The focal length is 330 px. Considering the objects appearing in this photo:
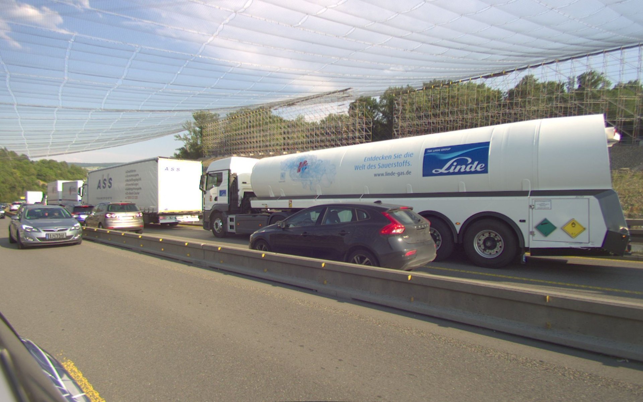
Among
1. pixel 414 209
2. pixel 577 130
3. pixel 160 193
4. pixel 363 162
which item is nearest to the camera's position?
pixel 414 209

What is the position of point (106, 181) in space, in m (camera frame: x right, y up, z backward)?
(-15.15, 1.30, -24.10)

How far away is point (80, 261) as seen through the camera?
28.2 ft

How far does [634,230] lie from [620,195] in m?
0.64

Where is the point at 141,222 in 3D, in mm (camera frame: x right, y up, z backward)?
(-8070, -1033, -15405)

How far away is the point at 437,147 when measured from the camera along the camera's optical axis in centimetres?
816

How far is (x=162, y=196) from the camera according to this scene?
18.4 metres

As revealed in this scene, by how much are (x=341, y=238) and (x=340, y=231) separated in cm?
12

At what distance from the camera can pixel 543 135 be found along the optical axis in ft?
22.3

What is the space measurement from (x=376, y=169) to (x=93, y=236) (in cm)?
1184

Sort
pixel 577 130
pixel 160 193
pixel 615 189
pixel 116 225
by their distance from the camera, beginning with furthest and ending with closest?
pixel 160 193, pixel 116 225, pixel 577 130, pixel 615 189

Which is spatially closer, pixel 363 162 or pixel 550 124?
pixel 550 124

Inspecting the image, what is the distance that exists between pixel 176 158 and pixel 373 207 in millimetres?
16000

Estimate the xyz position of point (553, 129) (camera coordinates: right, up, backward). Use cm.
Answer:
(480, 138, -677)

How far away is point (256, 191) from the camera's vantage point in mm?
12957

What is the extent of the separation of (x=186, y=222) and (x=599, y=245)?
18560mm

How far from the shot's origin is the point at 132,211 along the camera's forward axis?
1517 cm

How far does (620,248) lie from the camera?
591 cm

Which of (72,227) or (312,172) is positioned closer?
(312,172)

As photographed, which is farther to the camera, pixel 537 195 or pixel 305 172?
pixel 305 172

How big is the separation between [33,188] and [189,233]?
265ft

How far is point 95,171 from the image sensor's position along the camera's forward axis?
2598 centimetres

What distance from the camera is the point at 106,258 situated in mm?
9141
